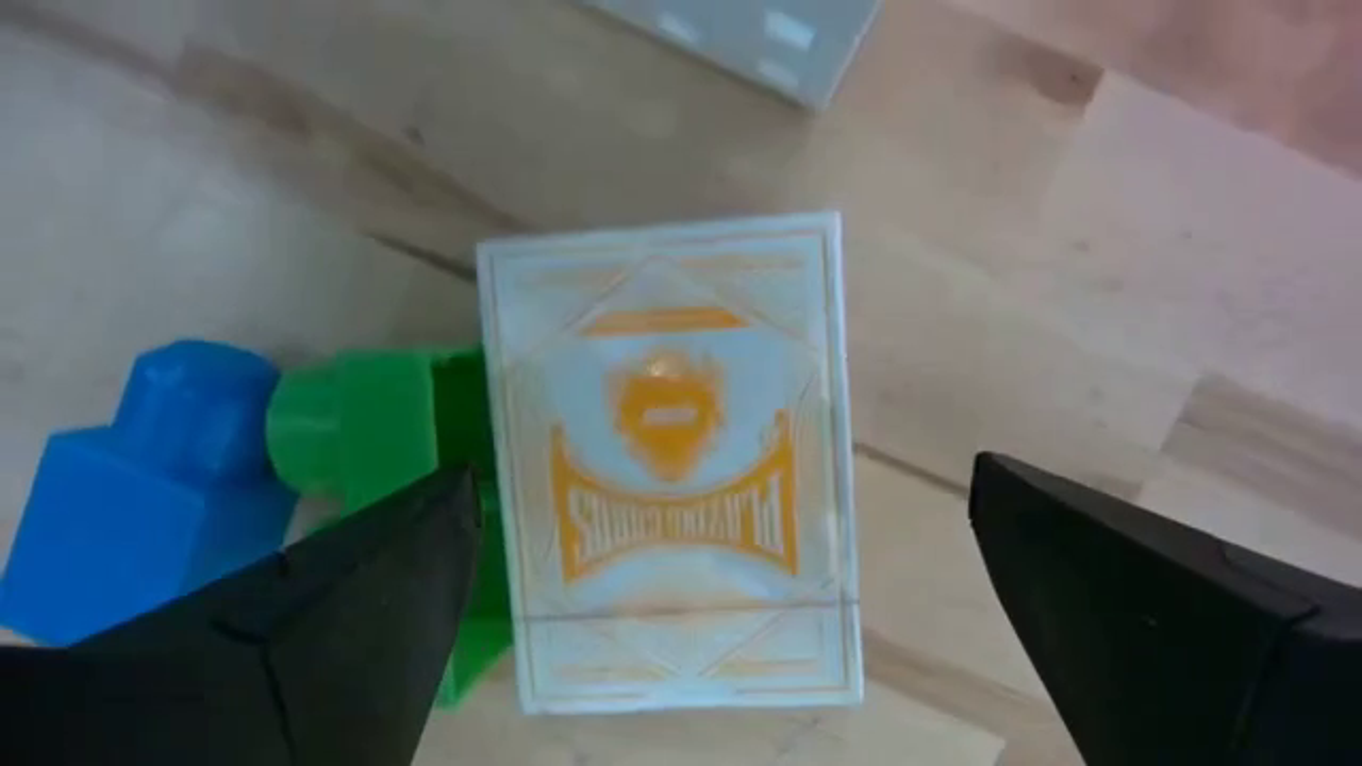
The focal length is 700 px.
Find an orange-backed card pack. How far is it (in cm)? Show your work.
Position in the image: (665, 328)
Endpoints: (657, 229), (683, 705)
Apparent span = sqrt((683 - 657)**2 + (705 - 229)**2) = 477 px
Actual span ~ 8.8 cm
Depth = focal length * actual span / apparent span = 700 * 8.8 / 477 = 12.9 cm
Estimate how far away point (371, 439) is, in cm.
11.9
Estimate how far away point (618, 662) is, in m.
0.130
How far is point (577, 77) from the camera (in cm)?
14.0
